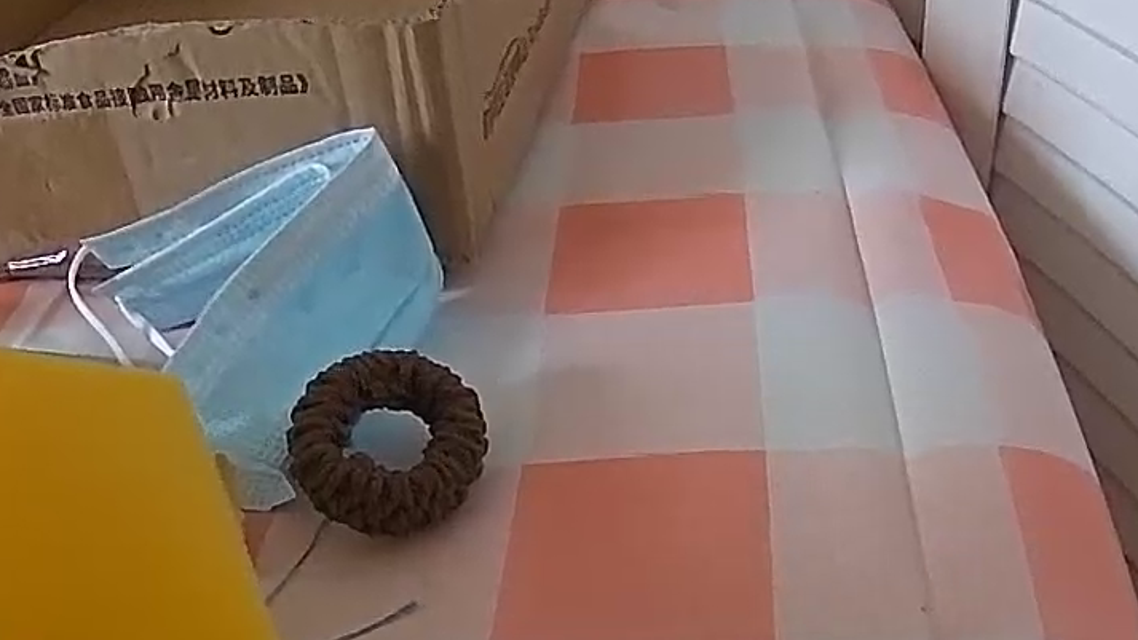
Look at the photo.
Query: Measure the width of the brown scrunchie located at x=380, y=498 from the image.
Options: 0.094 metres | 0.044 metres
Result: 0.044 metres
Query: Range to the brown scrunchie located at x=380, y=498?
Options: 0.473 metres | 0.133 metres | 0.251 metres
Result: 0.251 metres
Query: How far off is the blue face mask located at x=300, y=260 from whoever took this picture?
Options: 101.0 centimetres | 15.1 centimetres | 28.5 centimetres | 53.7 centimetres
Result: 28.5 centimetres
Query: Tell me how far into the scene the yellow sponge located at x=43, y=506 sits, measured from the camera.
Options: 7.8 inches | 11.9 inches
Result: 7.8 inches
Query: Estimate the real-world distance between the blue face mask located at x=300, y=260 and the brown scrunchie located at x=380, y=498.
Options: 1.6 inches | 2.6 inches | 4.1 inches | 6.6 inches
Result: 2.6 inches
